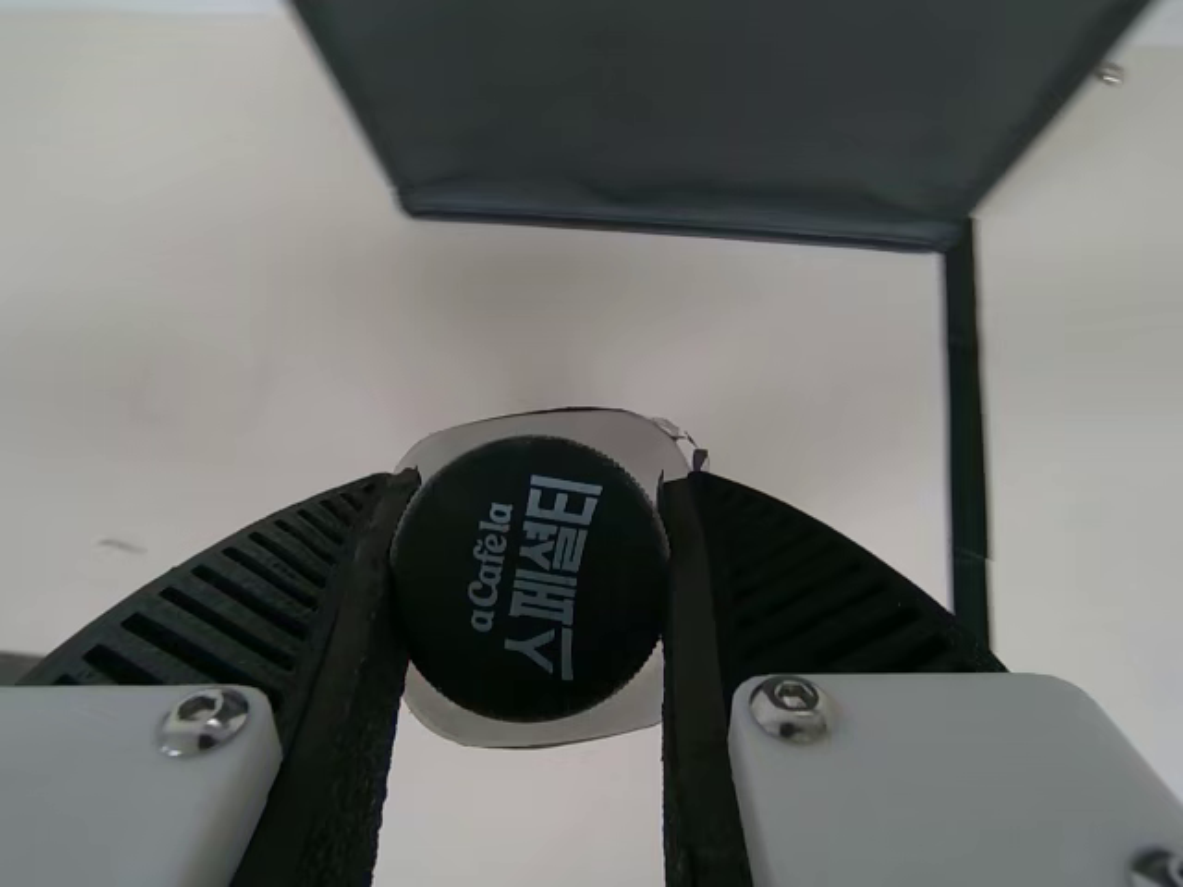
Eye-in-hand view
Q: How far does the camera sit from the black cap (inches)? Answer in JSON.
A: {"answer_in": 3.6}
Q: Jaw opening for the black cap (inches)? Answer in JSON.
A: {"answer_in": 1.4}
